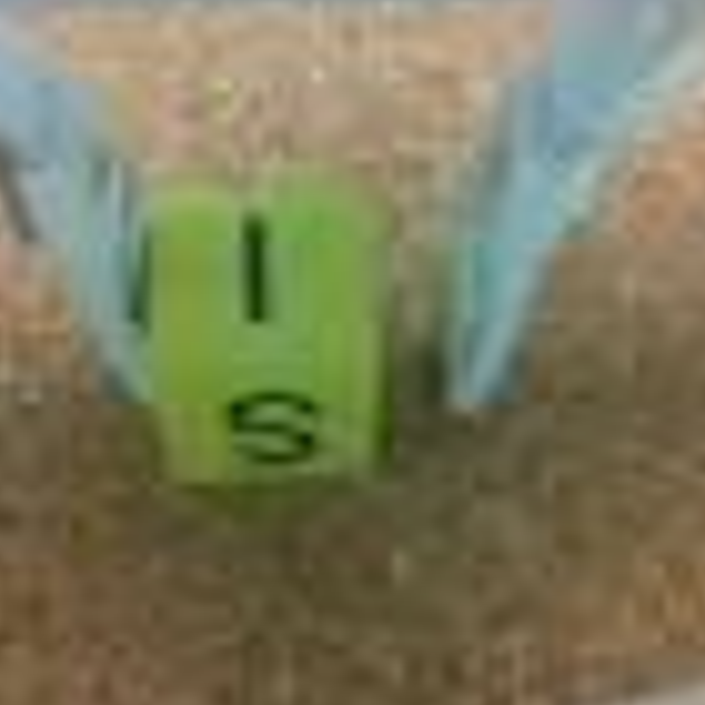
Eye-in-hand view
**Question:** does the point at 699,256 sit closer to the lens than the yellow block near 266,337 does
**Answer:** No.

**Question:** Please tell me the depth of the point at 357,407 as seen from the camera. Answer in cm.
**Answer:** Approximately 15.0 centimetres.

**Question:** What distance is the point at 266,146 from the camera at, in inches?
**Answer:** Approximately 8.6 inches.

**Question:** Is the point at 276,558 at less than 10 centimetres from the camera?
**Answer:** No.

